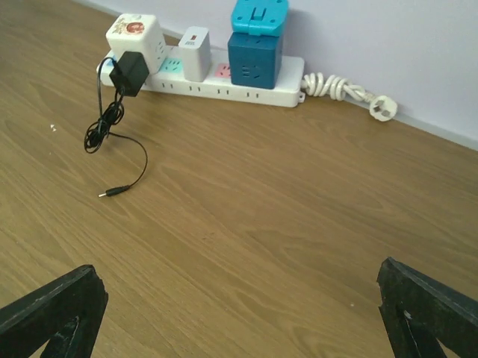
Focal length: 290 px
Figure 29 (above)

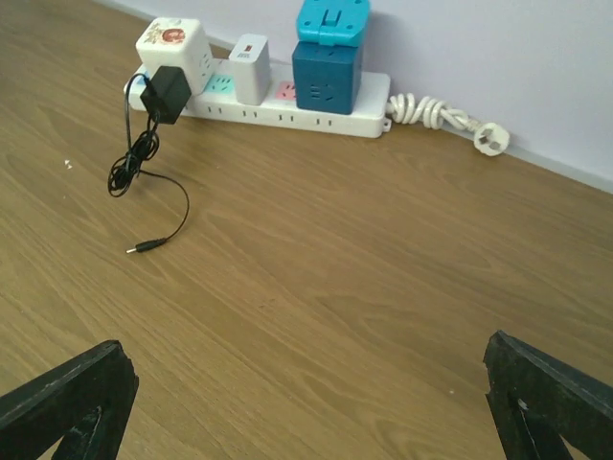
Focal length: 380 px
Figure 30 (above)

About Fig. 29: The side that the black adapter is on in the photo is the left.
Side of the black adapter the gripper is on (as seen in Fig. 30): right
